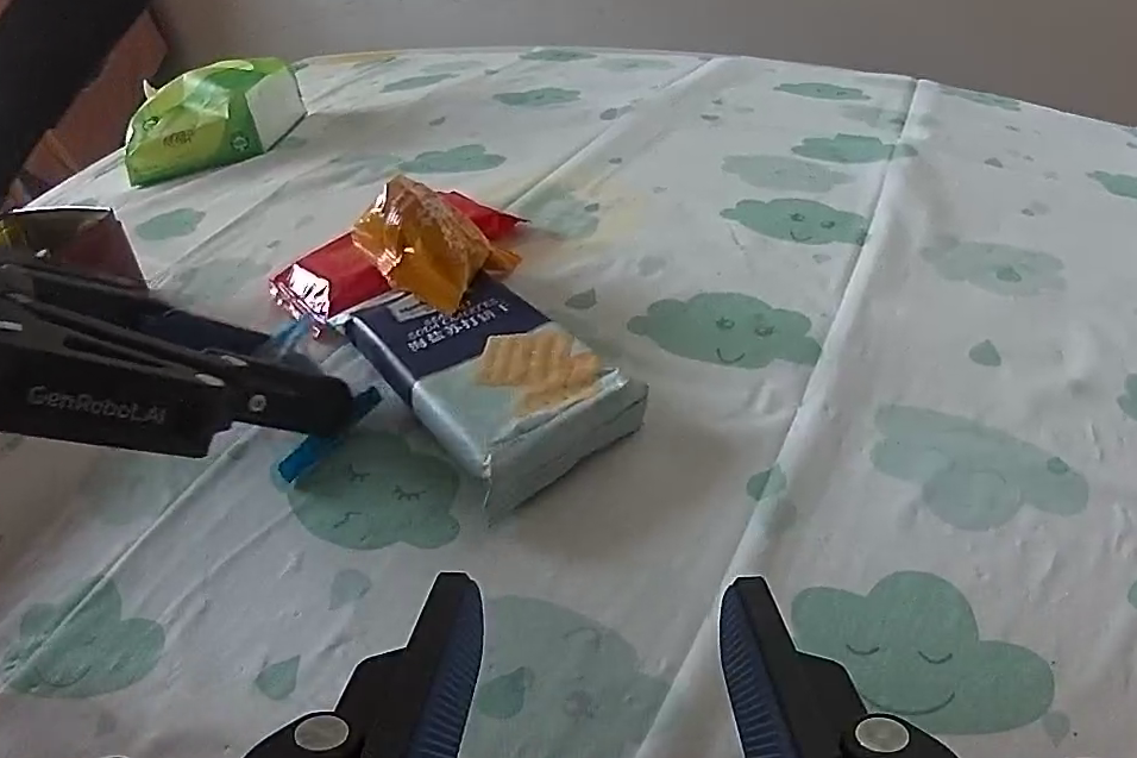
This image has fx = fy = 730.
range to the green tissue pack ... 18.2 in
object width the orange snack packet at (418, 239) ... 1.5 in
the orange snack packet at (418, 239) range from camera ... 9.9 in
